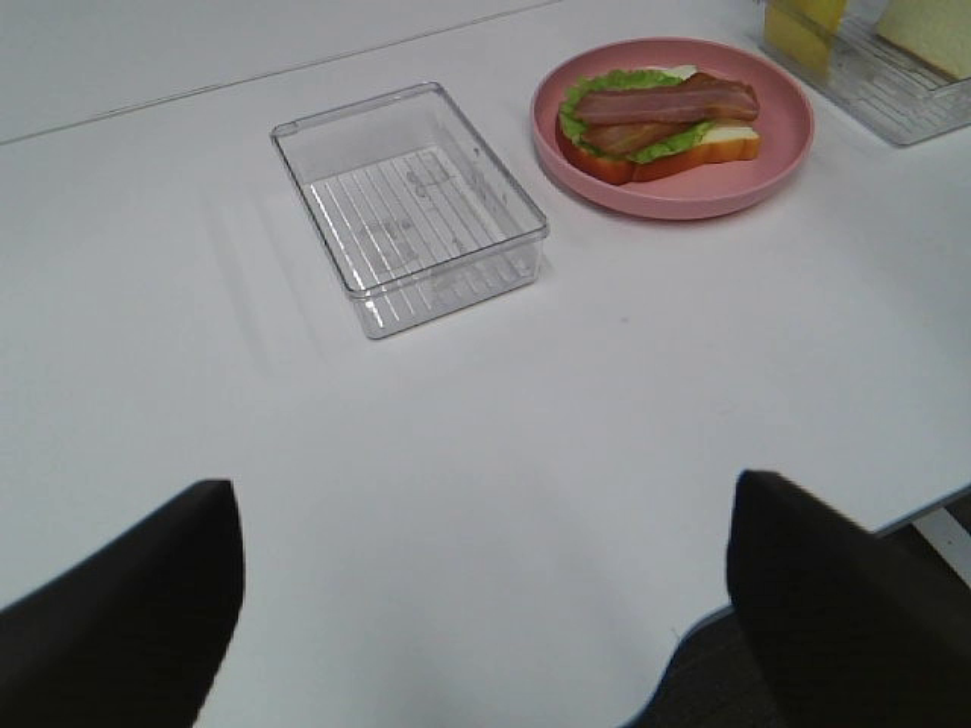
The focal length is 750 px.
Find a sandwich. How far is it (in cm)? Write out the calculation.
Pixel: (645, 125)
Edge pixels: (557, 130), (751, 121)
Apparent size = sqrt((751 - 557)^2 + (130 - 121)^2) = 194 px
Physical size: about 14.6 cm
Depth = focal length * physical size / apparent size = 750 * 14.6 / 194 = 56.4 cm
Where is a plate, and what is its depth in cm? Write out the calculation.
Pixel: (709, 190)
Edge pixels: (533, 128), (812, 128)
Apparent size = 812 - 533 = 279 px
Physical size: about 20.4 cm
Depth = focal length * physical size / apparent size = 750 * 20.4 / 279 = 54.8 cm
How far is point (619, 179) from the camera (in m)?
0.549
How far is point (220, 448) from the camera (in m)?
0.424
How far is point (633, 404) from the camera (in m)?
0.432
